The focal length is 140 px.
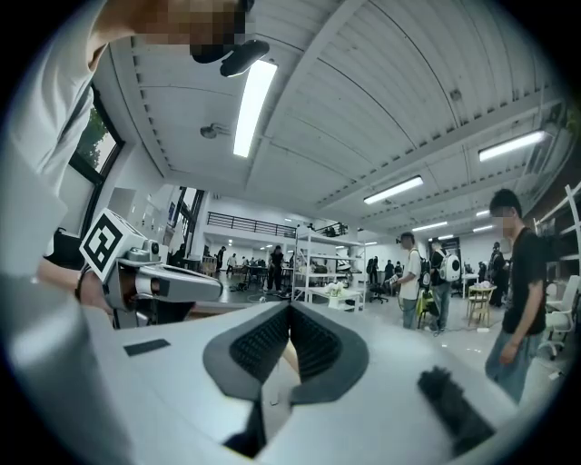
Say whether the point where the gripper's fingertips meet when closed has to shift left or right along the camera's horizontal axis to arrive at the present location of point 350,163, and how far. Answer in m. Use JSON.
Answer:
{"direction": "right", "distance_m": 1.007}

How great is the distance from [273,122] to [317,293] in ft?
8.727

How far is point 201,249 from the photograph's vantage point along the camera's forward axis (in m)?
4.930

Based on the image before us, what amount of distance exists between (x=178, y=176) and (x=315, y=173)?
113.13 inches

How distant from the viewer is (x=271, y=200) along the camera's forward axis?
3.191 m

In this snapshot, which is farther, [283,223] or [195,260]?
[283,223]

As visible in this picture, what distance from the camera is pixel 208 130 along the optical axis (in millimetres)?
1150

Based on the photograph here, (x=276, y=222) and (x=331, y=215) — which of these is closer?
(x=331, y=215)

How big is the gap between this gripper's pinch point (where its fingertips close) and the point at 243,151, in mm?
1912

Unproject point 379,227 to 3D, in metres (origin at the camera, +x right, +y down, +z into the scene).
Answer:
(3.354, -0.215, 4.785)

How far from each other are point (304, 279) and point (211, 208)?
4.504 m

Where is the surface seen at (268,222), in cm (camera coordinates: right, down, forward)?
(-93.2, -40.0, 490.1)

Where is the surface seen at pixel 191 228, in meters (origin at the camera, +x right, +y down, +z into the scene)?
(-4.250, -0.191, 4.856)

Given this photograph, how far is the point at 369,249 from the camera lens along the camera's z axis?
5.291m

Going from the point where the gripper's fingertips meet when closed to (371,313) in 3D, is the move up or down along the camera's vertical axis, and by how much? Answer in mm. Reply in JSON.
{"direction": "down", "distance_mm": 2057}

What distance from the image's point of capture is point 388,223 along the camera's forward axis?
454.5 cm

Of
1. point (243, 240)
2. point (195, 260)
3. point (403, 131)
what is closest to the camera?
point (403, 131)

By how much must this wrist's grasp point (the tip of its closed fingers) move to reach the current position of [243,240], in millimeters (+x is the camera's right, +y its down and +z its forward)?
(-1842, 214, 4742)

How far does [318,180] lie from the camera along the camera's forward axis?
2707 millimetres

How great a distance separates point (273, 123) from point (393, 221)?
489.2 centimetres

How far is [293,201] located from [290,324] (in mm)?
3455

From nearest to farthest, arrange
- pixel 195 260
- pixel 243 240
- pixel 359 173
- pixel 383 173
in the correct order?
1. pixel 383 173
2. pixel 359 173
3. pixel 195 260
4. pixel 243 240

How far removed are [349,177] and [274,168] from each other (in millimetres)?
1479

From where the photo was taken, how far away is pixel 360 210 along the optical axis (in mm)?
3870

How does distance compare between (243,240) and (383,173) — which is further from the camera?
(243,240)

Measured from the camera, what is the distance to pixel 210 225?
4.810m

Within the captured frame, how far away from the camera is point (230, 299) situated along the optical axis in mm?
2717
